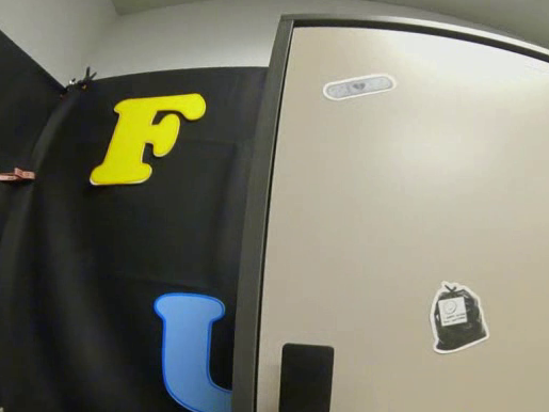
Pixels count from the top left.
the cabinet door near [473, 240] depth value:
205 mm.
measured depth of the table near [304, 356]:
Table not found.
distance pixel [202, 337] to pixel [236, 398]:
488 mm.
